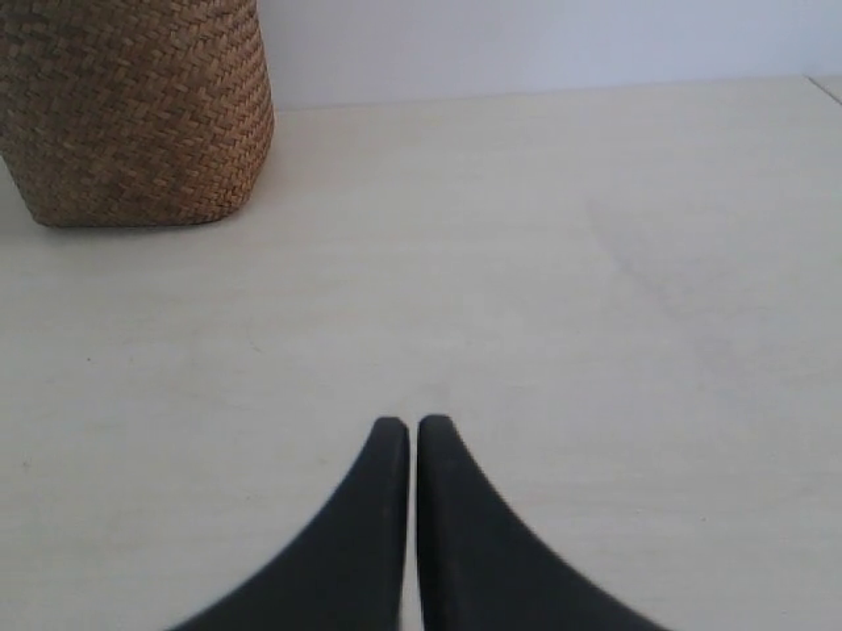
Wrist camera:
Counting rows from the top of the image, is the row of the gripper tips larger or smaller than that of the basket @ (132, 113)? larger
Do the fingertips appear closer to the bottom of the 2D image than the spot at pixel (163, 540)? no
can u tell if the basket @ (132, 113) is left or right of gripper left
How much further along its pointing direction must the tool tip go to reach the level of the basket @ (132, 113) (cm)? 33.0
